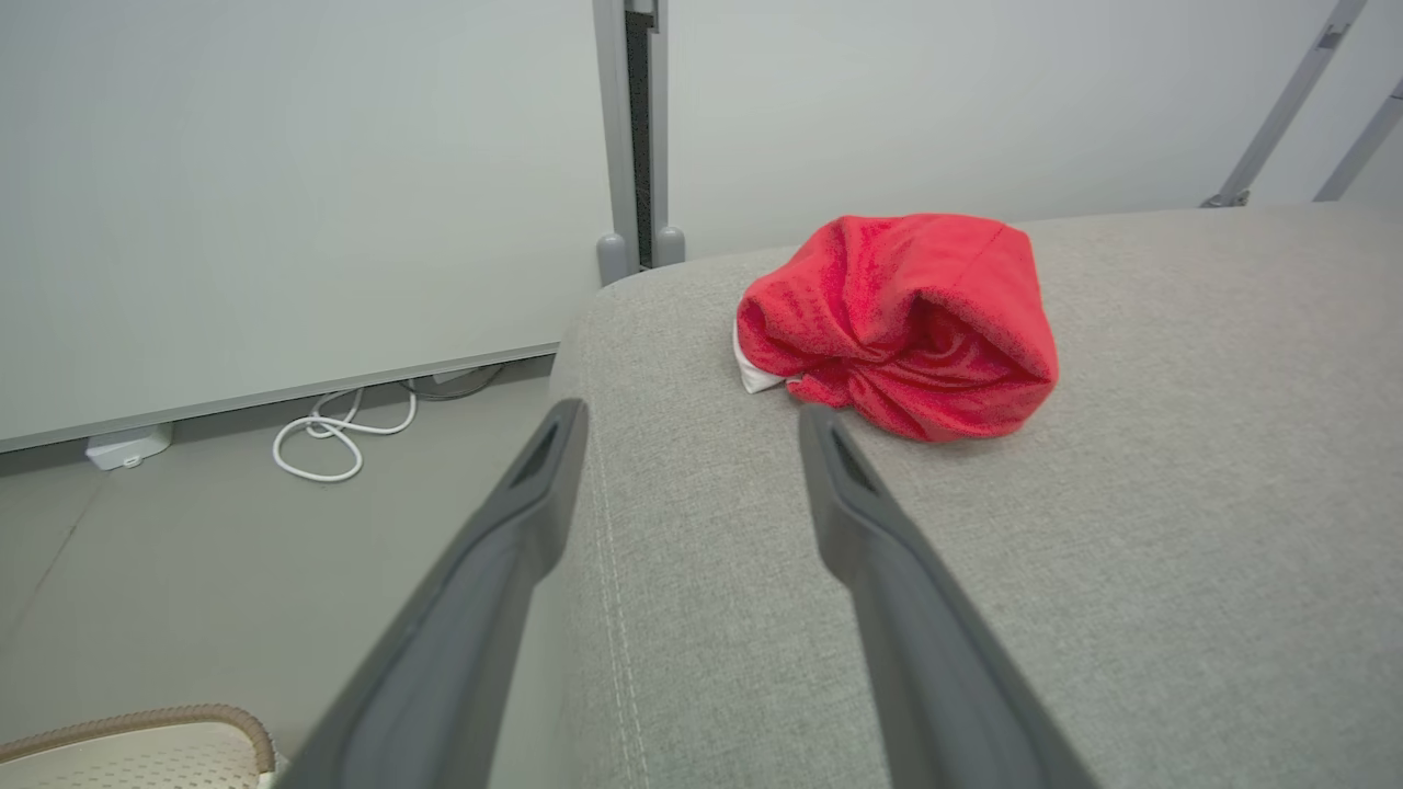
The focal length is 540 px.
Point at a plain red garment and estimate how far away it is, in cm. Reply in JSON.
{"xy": [893, 316], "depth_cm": 23.8}
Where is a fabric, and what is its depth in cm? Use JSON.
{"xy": [1166, 533], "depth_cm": 23.5}
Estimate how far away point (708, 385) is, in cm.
31.6
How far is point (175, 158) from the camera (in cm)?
49.8
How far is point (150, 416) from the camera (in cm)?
67.3
